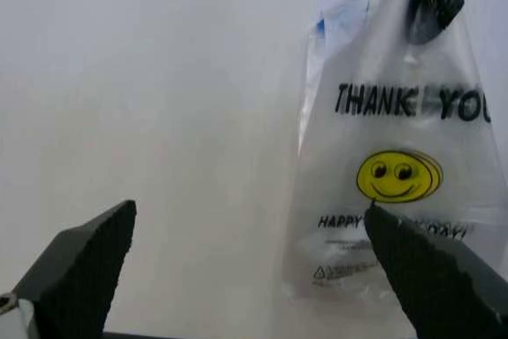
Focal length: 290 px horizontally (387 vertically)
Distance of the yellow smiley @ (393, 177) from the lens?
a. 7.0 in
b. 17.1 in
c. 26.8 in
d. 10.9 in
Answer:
b.
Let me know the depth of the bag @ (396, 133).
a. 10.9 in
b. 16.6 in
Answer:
b.
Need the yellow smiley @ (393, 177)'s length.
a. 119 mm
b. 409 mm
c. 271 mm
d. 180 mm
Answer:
a.
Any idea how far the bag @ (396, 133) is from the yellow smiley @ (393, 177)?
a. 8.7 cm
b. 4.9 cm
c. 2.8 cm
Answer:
b.
